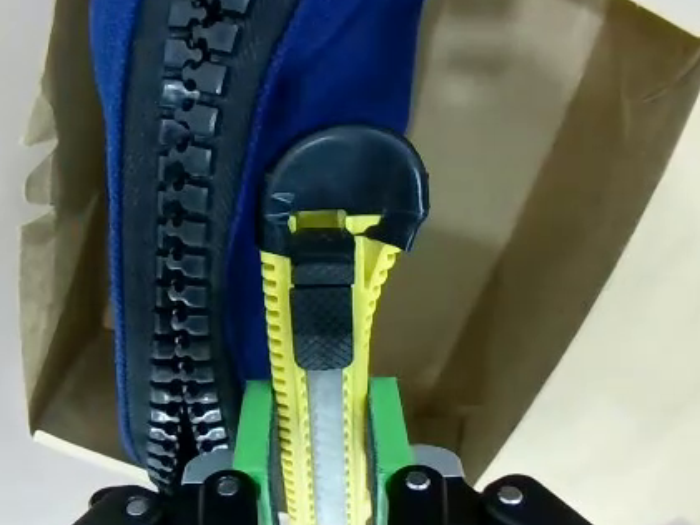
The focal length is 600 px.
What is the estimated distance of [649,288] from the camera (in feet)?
0.603

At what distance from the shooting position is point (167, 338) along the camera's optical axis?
143 millimetres

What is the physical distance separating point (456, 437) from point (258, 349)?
134mm

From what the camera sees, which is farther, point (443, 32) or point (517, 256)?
point (517, 256)

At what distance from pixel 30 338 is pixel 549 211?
0.683ft

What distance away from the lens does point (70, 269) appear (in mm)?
226

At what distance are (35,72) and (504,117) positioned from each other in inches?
8.13

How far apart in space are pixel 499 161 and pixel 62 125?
17.3 cm

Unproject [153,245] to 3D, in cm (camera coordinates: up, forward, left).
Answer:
(0.4, 13.0, 4.4)

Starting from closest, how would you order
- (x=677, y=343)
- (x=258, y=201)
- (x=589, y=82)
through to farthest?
(x=258, y=201) < (x=677, y=343) < (x=589, y=82)

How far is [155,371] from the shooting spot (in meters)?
0.148

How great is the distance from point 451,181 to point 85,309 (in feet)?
0.567

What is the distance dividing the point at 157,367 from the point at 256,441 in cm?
3.5

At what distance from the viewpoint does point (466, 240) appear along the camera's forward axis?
0.270 m

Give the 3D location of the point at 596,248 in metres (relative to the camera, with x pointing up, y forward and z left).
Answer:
(0.004, 0.191, -0.082)

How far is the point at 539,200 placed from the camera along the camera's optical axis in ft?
0.811

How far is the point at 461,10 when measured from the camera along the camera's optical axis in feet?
0.725

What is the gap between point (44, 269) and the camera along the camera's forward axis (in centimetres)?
20.1

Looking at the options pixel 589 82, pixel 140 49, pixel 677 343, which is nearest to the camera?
pixel 140 49

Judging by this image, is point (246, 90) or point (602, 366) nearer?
point (246, 90)

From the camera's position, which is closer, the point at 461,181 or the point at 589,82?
the point at 589,82

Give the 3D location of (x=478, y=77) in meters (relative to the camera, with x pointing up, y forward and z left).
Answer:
(0.075, 0.234, -0.052)

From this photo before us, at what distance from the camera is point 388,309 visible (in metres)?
0.292
